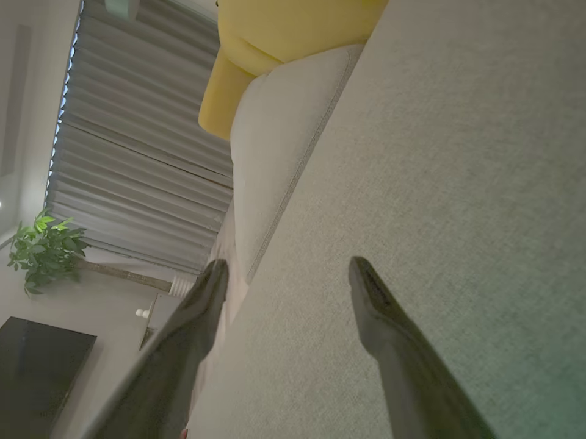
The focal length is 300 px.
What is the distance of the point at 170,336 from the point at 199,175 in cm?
383.1

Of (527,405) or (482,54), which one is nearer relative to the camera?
(527,405)

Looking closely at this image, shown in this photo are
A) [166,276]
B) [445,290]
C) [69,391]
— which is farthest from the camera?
[166,276]

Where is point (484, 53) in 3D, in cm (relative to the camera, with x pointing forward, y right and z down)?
(17.6, 10.9, -9.4)

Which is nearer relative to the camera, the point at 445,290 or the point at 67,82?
the point at 445,290

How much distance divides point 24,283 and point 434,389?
380.8 centimetres

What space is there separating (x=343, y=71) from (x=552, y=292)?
532 millimetres

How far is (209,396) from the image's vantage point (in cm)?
42.2

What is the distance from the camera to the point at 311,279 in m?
0.26

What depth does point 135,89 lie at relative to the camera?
128.22 inches

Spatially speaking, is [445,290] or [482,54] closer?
[445,290]

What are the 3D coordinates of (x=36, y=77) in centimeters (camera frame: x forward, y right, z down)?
(301.6, -262.7, -146.6)

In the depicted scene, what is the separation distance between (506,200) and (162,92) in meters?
3.78

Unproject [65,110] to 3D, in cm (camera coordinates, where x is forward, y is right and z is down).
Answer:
(320.8, -245.6, -118.7)

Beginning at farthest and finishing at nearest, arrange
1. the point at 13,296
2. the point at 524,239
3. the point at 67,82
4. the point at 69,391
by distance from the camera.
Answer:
1. the point at 67,82
2. the point at 13,296
3. the point at 69,391
4. the point at 524,239

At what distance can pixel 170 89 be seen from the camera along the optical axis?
3.32 meters

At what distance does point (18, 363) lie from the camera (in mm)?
2051

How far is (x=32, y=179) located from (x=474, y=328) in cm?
448.3

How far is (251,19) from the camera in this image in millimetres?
987

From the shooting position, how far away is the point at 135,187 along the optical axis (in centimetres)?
361.7

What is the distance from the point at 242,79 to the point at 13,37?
2.09 meters

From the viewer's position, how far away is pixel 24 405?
182.5cm

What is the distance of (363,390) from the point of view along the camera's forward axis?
0.16 meters
